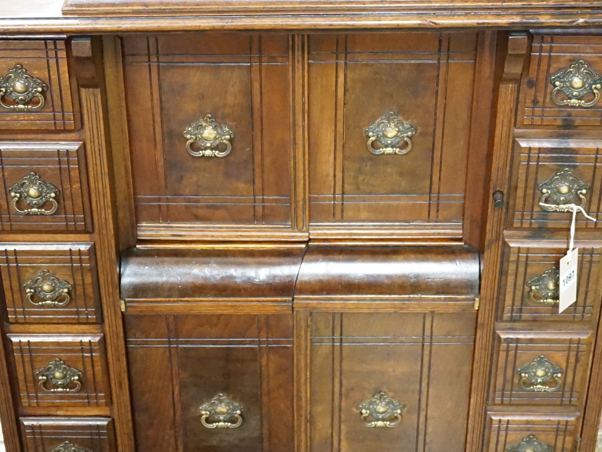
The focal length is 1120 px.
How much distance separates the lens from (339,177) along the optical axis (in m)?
1.88

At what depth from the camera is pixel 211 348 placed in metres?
2.00

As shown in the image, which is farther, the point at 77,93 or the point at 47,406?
the point at 47,406

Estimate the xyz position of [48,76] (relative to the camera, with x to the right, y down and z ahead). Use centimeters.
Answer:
(-38, -23, 169)

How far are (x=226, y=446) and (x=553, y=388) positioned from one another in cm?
62

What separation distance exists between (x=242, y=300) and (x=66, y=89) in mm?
476

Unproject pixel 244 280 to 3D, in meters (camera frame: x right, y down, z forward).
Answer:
(-0.10, 0.09, 1.91)

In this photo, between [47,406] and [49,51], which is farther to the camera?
[47,406]

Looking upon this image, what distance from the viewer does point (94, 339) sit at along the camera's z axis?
1.96 metres

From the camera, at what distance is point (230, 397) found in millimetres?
2059

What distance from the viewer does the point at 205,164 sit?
1.86m

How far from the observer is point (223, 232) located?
1.93m

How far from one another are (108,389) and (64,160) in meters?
0.47

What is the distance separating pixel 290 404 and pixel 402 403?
0.21 m

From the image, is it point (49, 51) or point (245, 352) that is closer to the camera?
point (49, 51)

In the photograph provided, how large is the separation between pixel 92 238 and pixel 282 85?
1.33 feet

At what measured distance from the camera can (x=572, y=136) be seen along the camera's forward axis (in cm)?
175

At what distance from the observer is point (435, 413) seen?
209 centimetres

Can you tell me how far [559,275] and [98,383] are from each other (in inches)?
32.8

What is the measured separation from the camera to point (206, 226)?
193 cm

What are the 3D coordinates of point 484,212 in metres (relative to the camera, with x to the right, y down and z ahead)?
(0.31, -0.02, 1.87)
